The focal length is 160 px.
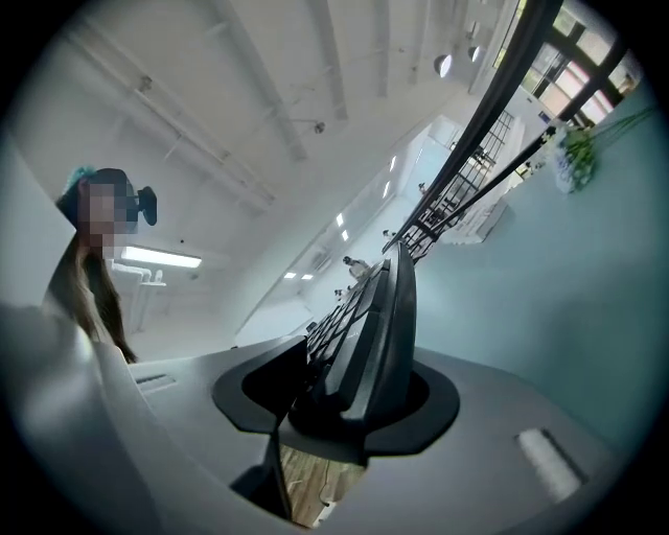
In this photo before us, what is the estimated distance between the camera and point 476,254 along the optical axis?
386 millimetres

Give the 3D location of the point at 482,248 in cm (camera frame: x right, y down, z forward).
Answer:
(44.0, -4.3, 37.2)

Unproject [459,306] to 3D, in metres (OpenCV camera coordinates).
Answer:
(0.289, 0.104, 0.307)

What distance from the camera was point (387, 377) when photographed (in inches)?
2.14

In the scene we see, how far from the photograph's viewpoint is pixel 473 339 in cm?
20.5

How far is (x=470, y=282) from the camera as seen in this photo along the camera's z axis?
1.072 ft

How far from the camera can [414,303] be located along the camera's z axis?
8.5cm

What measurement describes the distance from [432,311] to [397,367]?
437 mm

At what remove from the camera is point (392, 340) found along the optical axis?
0.07 metres

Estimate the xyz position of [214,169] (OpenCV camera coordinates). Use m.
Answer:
(-1.715, -1.313, 1.715)

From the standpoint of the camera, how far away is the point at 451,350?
0.23m

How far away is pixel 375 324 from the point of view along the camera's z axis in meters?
0.08

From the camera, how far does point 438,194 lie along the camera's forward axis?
539 millimetres

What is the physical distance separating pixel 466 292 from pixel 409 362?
0.39 m
